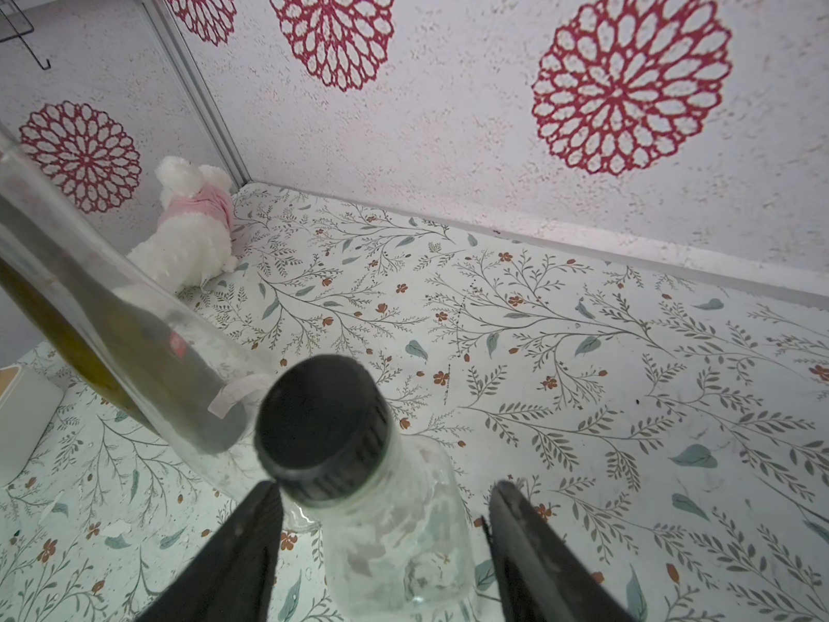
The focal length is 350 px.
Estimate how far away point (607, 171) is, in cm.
42.2
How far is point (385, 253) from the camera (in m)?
0.54
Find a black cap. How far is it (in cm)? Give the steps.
Location: (322, 430)
Opposite edges: (278, 380), (368, 476)
Size in pixels = √((368 - 278)² + (476 - 380)²) = 132 px
True size ≈ 2.9 cm
Depth = focal length × true size / size in pixels = 350 × 2.9 / 132 = 7.7 cm
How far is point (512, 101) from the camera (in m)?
0.43
